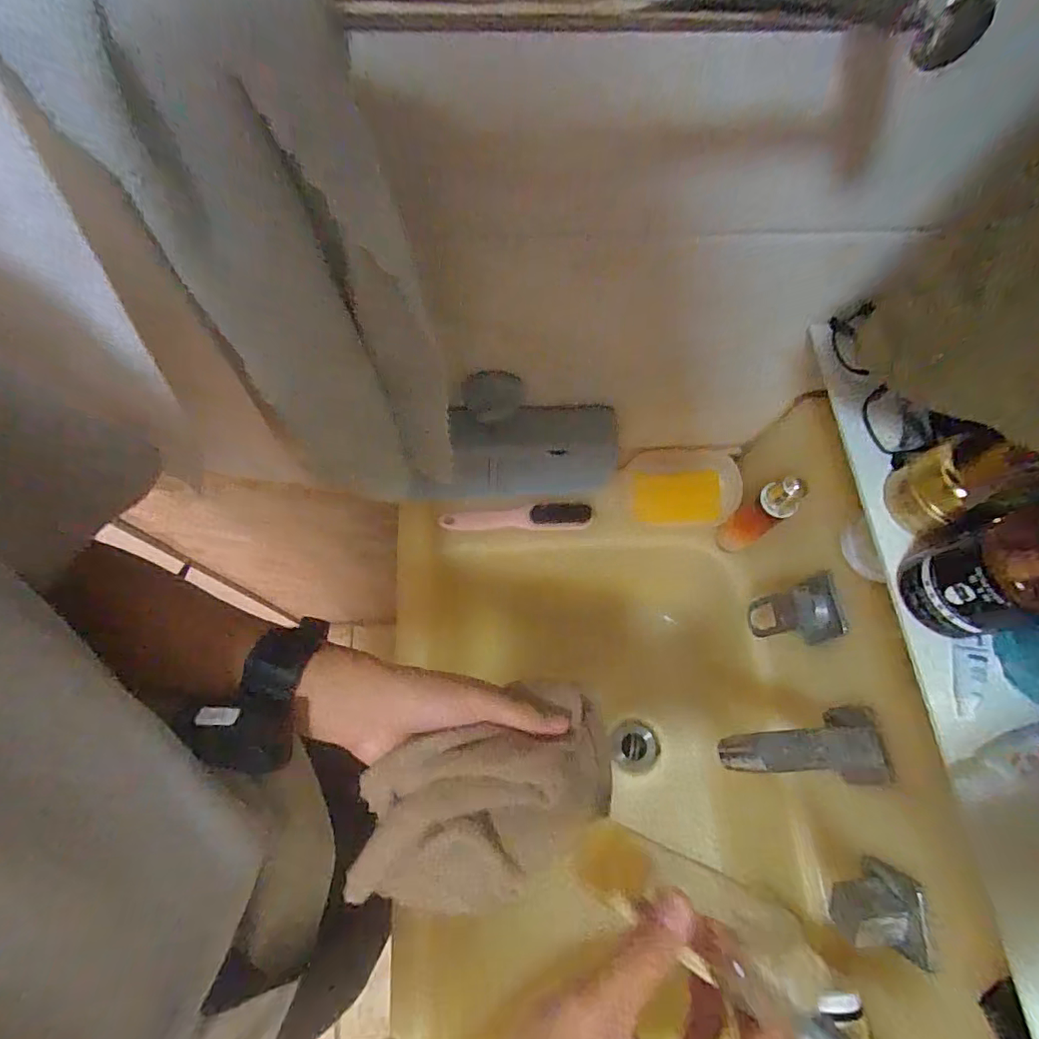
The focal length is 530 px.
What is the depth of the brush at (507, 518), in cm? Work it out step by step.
Edges: (438, 519), (593, 515)
Physical span parallel to the image plane ≈ 19.4 cm
Span in the image = √((593 − 438)² + (519 − 515)²) = 155 px
Distance = focal length × physical span ÷ span in the image = 530 × 19.4 ÷ 155 = 66.3 cm
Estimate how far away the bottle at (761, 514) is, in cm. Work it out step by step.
Edges: (723, 550), (802, 479)
Physical span parallel to the image plane ≈ 11.6 cm
Span in the image = √((802 − 723)² + (550 − 479)²) = 106 px
Distance = focal length × physical span ÷ span in the image = 530 × 11.6 ÷ 106 = 58.0 cm
